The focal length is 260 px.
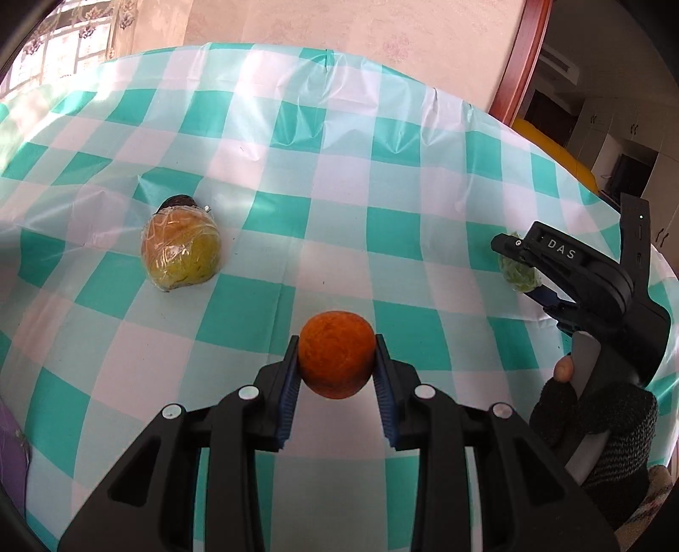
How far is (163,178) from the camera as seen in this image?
0.19 m

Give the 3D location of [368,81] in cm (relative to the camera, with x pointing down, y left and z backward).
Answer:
(-22.1, -3.3, -23.1)

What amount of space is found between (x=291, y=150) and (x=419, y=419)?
27.6 centimetres

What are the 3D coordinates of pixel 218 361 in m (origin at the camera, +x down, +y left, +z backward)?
(0.047, 0.068, -0.132)

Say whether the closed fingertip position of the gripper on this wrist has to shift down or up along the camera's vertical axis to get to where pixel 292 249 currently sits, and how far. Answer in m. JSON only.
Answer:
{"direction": "up", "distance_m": 0.058}

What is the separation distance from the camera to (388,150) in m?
0.27

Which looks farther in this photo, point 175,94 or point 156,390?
point 175,94

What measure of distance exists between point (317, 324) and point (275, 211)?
0.549ft

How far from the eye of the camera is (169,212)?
14.7 centimetres

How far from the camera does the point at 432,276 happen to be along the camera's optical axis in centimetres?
23.1

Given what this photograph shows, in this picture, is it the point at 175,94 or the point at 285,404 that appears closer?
the point at 285,404

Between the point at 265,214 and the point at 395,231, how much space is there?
12.7 centimetres

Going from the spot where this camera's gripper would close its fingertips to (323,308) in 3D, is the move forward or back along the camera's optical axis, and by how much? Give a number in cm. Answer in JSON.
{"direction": "forward", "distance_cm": 4.7}

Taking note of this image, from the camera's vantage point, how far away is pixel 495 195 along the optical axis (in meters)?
0.26

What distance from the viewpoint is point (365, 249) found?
0.24 metres

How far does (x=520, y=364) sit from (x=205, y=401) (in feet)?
0.79

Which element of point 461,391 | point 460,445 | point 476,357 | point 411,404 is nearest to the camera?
point 460,445

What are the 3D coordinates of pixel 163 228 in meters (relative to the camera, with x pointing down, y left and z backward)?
(-0.032, 0.113, -0.139)

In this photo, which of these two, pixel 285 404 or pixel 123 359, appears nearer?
pixel 285 404

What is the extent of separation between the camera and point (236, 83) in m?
0.21

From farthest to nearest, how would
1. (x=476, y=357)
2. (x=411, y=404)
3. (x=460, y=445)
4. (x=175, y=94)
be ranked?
1. (x=175, y=94)
2. (x=476, y=357)
3. (x=411, y=404)
4. (x=460, y=445)

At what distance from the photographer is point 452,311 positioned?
0.21 meters

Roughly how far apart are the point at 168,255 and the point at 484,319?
25.4 centimetres

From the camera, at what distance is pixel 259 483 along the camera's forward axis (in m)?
0.09

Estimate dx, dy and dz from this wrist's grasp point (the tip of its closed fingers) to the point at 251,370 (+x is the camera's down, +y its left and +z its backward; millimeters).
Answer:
(16, 49, -4)

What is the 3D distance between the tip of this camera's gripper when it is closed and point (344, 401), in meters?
0.03
